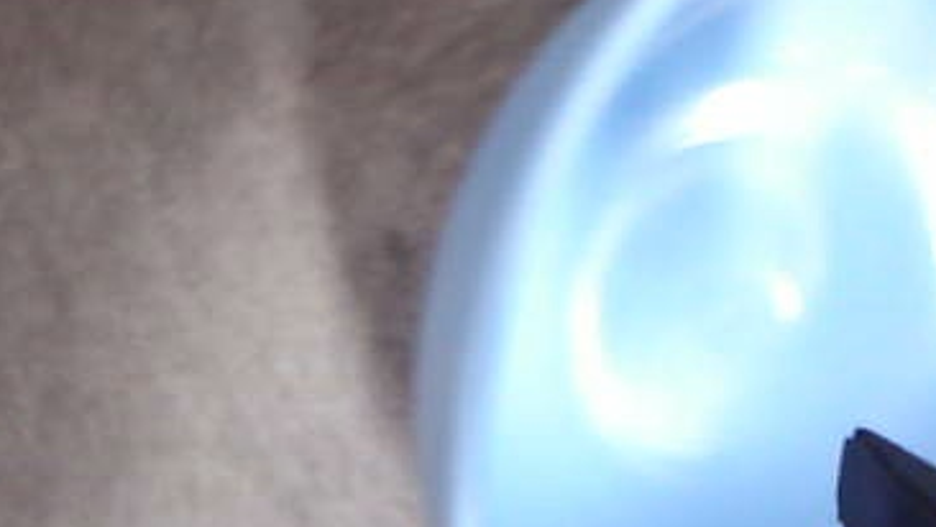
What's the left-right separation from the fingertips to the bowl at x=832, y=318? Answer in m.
0.061 metres right.
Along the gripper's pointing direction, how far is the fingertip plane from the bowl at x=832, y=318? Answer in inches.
1.9 inches.
